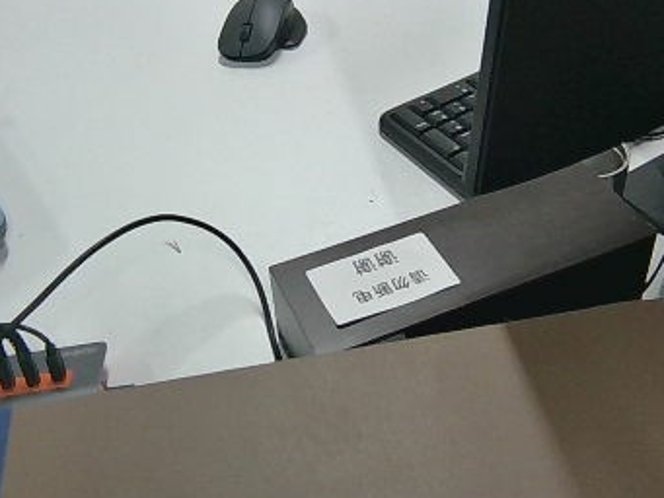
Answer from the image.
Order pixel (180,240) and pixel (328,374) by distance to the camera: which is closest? Pixel (328,374)
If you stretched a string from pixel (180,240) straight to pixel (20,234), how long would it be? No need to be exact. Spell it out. Five inches
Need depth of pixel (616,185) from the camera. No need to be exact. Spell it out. Twenty-five inches
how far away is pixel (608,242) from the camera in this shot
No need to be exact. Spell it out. Twenty-two inches
